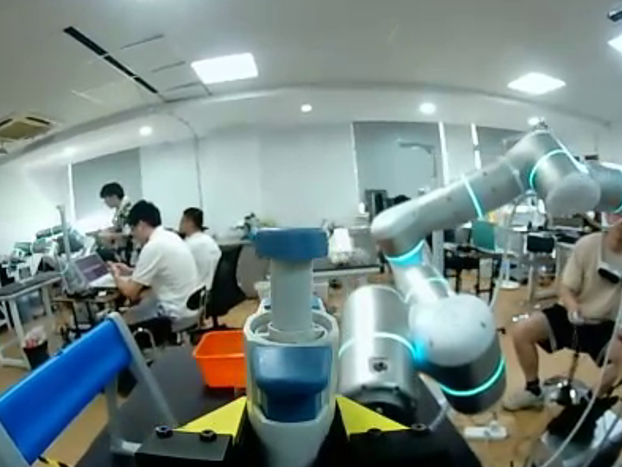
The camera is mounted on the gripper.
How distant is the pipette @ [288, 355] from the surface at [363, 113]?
Straight line: 5.35 meters.
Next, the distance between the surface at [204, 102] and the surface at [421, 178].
Straight line: 3.83 meters.
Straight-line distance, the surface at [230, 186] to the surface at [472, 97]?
About 3.97 meters.
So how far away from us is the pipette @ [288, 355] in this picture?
About 0.08 meters.
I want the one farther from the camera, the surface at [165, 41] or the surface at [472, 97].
The surface at [472, 97] lies farther out.
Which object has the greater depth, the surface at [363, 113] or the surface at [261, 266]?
It would be the surface at [363, 113].
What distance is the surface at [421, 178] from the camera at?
It's roughly 5.73 meters from the lens.
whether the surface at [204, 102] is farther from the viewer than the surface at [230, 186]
No
